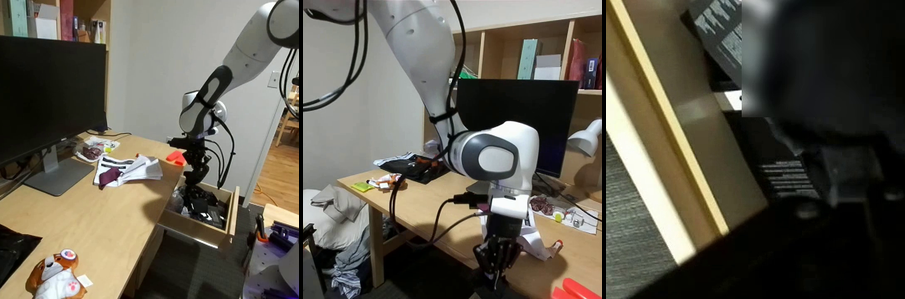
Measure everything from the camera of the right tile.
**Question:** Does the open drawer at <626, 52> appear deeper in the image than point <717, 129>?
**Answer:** no

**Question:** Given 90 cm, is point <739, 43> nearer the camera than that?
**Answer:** yes

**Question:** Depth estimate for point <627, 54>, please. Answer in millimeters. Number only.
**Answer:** 383

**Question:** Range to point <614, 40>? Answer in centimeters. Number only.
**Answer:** 37.3

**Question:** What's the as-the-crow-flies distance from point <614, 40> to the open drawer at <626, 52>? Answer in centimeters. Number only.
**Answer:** 1.2

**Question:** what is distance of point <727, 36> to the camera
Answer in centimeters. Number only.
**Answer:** 41.1

